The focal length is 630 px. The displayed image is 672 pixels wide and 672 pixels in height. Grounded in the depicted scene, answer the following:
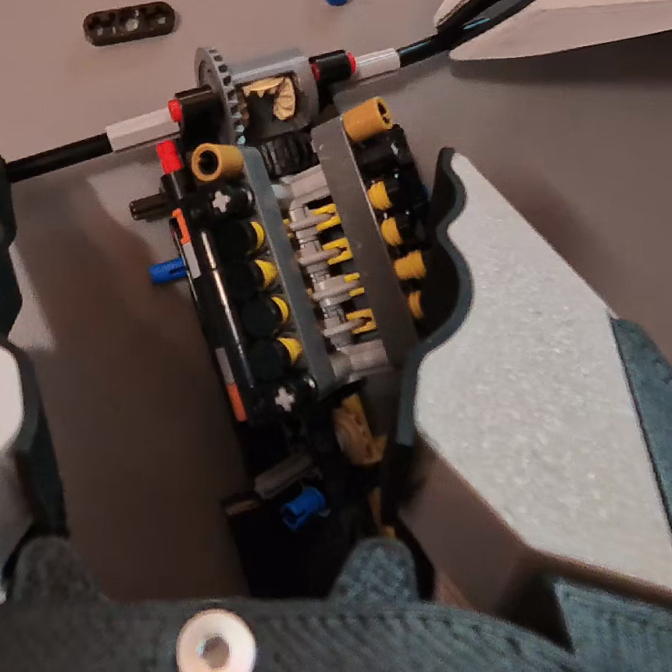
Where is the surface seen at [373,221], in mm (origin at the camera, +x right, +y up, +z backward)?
(7, 24, -126)

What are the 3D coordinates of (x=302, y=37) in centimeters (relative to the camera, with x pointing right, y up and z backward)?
(-0.9, 8.0, -15.7)

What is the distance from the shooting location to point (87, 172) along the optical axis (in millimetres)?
141

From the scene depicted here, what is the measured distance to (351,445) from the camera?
0.447 feet

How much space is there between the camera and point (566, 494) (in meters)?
0.074

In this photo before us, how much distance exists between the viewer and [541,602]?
6.8cm

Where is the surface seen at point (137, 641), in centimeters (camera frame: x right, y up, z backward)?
(-1.6, -2.3, -5.3)

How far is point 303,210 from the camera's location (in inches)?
5.14

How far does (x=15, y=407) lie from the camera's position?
0.071 meters

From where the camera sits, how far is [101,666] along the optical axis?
52 mm

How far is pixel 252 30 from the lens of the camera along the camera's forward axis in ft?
0.502

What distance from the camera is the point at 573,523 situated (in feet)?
0.236
